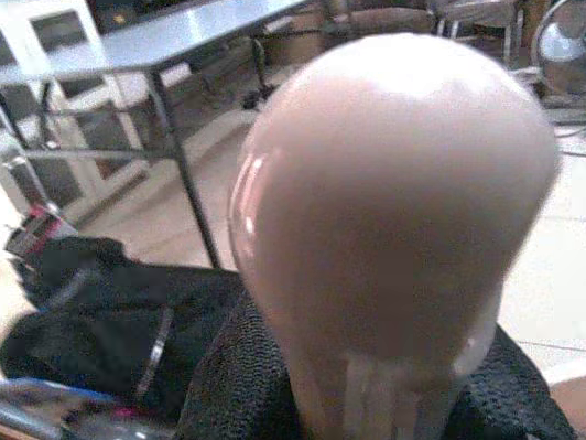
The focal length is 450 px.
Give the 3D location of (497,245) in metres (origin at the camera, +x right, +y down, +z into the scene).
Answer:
(0.030, 0.004, 0.064)

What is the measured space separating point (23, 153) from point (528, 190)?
5.050 feet

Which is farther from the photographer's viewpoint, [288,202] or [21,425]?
[21,425]

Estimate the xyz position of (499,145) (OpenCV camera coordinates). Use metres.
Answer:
(0.029, -0.010, 0.062)

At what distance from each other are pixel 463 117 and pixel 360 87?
0.015 meters

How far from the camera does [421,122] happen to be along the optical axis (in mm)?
60

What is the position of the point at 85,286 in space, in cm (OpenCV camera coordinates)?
(-45.4, 14.6, 99.6)

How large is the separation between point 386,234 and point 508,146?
2.2 centimetres

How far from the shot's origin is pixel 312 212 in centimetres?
6.3

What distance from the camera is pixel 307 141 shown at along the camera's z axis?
0.206ft

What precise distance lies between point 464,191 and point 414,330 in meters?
0.022

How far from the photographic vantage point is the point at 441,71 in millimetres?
63

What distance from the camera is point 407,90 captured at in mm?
61

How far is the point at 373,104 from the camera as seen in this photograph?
61 millimetres

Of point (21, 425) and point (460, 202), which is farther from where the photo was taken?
point (21, 425)

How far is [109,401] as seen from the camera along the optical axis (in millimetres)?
651

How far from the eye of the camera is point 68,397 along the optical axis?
0.626m

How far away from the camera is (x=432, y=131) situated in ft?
0.196

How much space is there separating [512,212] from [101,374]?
72.1cm

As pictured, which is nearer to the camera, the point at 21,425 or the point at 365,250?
the point at 365,250
